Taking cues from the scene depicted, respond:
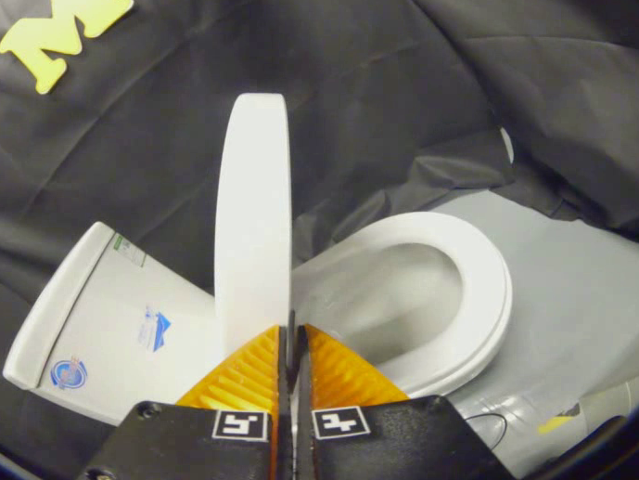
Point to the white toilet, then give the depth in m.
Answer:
(204,334), 0.483 m

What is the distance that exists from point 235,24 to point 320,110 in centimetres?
41.1

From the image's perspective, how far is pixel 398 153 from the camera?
3.394 ft

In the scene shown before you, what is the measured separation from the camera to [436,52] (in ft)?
2.277

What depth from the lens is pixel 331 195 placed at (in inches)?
42.92

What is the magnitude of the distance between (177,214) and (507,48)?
1.108 m

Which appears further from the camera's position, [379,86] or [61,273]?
[379,86]

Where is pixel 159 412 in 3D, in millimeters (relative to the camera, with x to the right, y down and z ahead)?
(-44, 61, 64)

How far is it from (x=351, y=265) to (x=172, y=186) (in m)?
0.665

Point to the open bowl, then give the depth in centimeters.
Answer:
[391, 299], 53.2 centimeters

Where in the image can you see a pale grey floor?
(577, 290)

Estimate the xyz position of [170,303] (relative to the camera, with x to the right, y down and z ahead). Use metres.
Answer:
(-0.257, 0.134, 0.468)

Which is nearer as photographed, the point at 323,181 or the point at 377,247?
the point at 377,247

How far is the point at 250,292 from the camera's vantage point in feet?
0.446

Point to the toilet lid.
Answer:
(250,214)

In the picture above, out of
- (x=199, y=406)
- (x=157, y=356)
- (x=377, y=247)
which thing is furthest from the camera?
(x=377, y=247)

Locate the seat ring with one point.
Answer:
(474,278)

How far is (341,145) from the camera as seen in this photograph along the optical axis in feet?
3.165

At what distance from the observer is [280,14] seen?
0.589 metres

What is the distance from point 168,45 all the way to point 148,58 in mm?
68

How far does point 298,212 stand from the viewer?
1100 millimetres

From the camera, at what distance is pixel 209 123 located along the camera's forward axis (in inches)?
29.96
